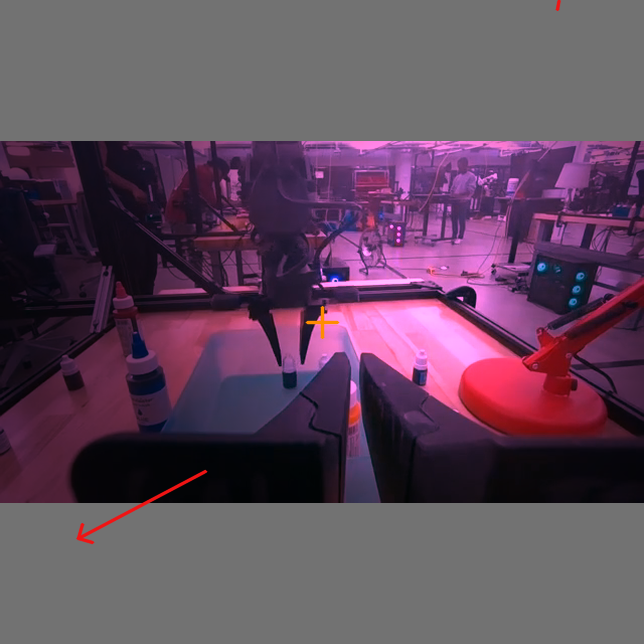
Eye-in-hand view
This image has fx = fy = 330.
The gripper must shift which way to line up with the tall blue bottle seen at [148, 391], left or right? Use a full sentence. To reach the tall blue bottle seen at [148, 391], the hand has to go left.
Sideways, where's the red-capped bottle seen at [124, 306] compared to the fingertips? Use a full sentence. The side-to-side move that centers the gripper on the red-capped bottle seen at [124, 306] is 237 mm to the left.
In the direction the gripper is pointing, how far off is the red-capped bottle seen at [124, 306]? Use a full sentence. Depth-wise, along the approach, the red-capped bottle seen at [124, 306] lies in front of the fingers by 256 mm.
